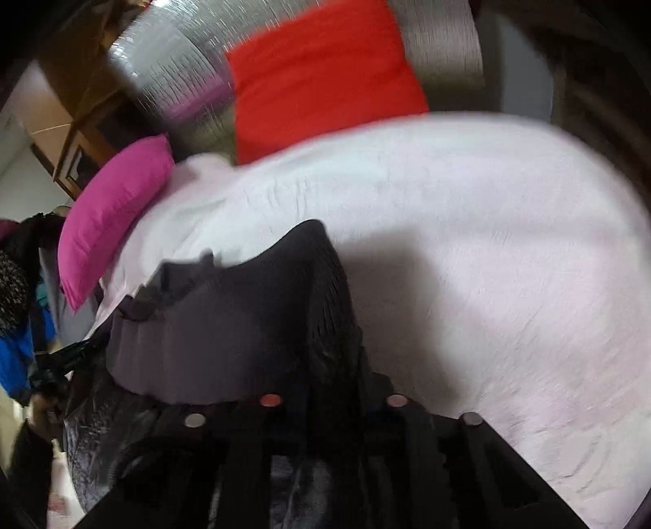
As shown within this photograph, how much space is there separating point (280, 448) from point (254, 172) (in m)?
0.42

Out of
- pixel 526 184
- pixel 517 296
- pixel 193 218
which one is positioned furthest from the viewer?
pixel 193 218

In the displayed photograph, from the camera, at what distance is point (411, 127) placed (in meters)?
0.30

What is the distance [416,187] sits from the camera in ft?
0.76

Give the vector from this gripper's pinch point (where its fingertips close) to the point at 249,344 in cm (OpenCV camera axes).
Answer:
(-5.1, -0.1, 1.9)

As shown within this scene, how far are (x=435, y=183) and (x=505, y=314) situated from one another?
15.2 cm

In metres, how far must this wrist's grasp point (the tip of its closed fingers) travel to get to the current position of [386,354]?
0.04

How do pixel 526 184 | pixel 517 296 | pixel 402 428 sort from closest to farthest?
pixel 402 428, pixel 517 296, pixel 526 184

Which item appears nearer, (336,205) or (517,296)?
(517,296)

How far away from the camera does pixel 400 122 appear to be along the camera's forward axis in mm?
330

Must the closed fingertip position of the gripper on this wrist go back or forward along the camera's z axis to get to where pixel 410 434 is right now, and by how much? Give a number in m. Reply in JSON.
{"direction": "back", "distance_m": 0.066}

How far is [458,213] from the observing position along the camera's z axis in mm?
193

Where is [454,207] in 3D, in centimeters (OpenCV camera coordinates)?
(11.3, -7.2, 19.8)

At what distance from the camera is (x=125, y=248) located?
15.54 inches

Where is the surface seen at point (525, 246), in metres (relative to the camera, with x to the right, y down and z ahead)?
(0.154, -0.032, 0.150)

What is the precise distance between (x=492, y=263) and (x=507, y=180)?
0.378 ft

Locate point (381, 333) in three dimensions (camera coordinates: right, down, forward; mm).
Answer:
(35, 31, 164)

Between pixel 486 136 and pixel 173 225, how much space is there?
0.51 m

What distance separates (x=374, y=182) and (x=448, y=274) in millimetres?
146

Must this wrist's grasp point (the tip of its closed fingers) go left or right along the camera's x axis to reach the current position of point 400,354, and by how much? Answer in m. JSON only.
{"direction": "right", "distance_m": 0.044}

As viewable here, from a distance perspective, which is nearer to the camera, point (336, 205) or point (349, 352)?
point (349, 352)

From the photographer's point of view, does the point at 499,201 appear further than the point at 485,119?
No

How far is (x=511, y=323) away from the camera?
131mm

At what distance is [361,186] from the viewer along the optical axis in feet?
0.86

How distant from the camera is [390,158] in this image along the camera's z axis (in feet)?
0.90

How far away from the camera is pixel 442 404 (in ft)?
0.41

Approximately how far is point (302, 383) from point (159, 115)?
37.80 inches
